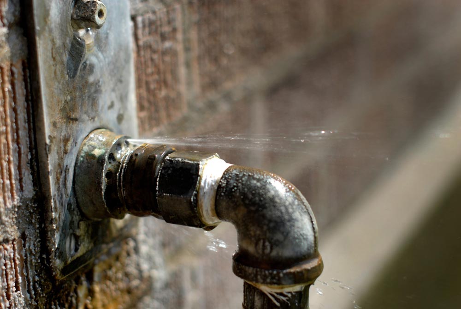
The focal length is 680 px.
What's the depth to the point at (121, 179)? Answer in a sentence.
The z-distance from the camera to the point at (121, 179) is 26.0 cm.
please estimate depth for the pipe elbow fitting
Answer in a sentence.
The image puts the pipe elbow fitting at a depth of 23.5 cm.
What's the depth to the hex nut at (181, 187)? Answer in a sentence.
The distance from the camera to the hex nut at (181, 187) is 24.9 cm.
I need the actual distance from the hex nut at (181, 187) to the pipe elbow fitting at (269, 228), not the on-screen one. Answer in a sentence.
The segment joining the hex nut at (181, 187) and the pipe elbow fitting at (269, 228) has a length of 3.7 cm.
